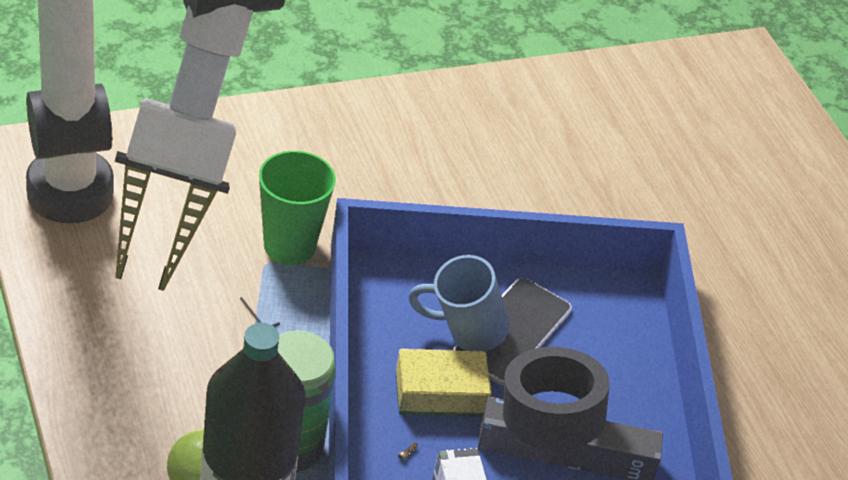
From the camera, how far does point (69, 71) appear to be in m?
1.860

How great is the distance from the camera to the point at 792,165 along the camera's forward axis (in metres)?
2.227

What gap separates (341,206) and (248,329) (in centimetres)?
47.6

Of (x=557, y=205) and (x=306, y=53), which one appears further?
(x=306, y=53)

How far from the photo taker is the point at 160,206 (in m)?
2.028

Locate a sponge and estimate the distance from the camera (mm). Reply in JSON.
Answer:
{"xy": [442, 383], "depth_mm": 1841}

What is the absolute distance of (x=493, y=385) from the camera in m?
1.900

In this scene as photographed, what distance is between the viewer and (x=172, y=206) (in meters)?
2.030

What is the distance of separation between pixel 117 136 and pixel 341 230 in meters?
0.342

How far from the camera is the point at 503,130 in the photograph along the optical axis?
2.201 meters

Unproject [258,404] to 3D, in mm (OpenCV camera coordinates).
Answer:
(-143, 142, 1515)

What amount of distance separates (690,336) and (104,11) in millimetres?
1776

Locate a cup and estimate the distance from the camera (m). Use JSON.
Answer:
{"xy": [292, 219], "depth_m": 1.924}

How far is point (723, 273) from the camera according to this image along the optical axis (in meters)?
2.073

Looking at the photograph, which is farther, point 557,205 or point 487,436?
point 557,205

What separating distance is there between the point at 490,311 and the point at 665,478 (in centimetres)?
25.4

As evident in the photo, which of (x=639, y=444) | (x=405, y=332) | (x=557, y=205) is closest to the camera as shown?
(x=639, y=444)

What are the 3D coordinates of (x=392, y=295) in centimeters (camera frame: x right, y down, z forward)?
(-3.5, 6.2, 197.4)

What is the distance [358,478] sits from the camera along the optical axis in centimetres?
178.9
